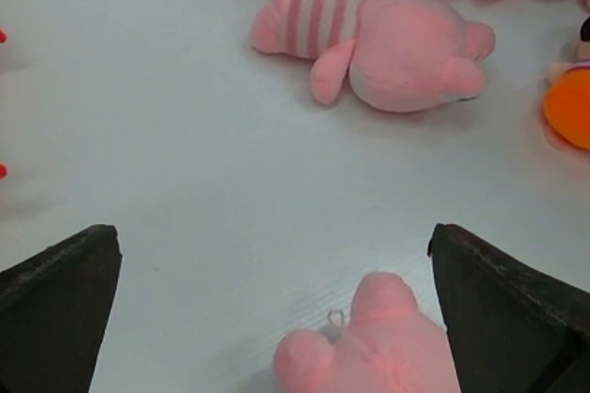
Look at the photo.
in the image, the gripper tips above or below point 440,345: Above.
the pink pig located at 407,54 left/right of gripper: Right.
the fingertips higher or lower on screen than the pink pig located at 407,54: Lower.
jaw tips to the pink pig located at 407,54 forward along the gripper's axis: 263 millimeters.
